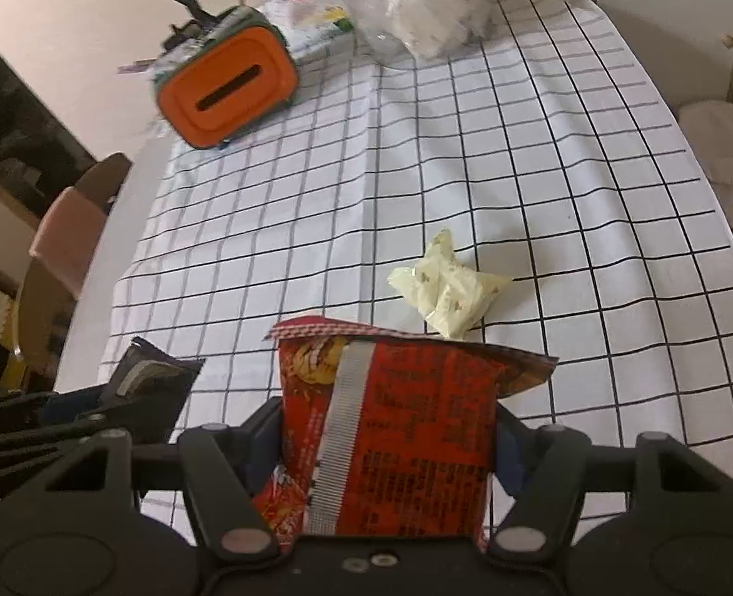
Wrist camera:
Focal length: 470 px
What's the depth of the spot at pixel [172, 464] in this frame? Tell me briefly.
Maybe 8.3 cm.

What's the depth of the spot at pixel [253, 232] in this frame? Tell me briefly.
Maybe 50.8 cm.

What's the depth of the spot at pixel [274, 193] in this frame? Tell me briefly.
Maybe 52.8 cm.

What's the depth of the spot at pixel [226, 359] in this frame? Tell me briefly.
Maybe 43.4 cm.

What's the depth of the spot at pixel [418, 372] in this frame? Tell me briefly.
Maybe 12.0 cm.

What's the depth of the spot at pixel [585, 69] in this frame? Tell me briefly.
Maybe 45.2 cm.

